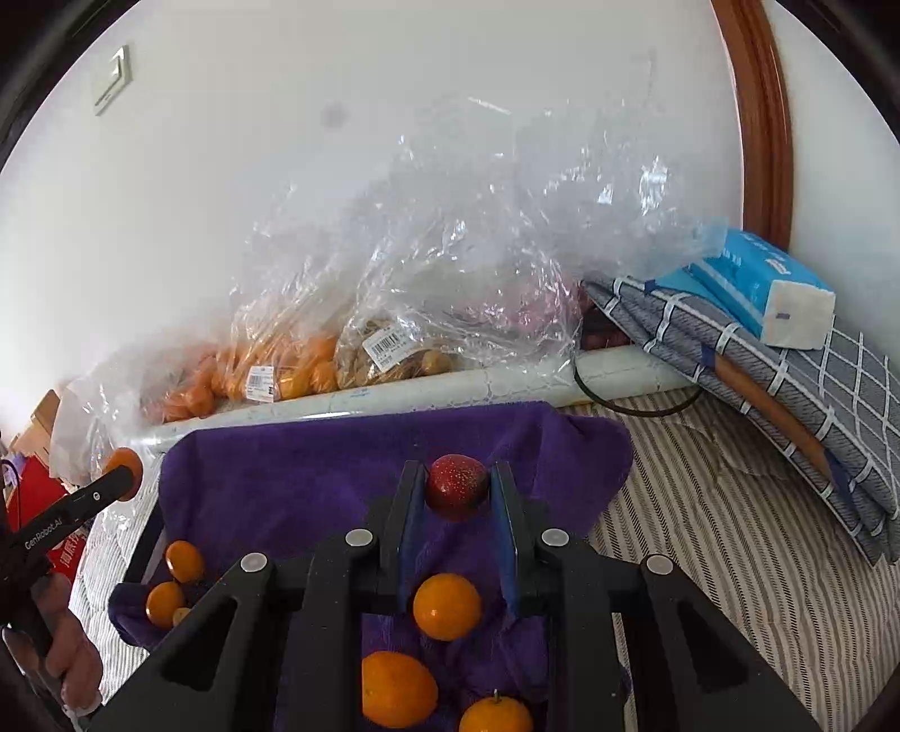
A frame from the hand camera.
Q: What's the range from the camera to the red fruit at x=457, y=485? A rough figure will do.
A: 4 in
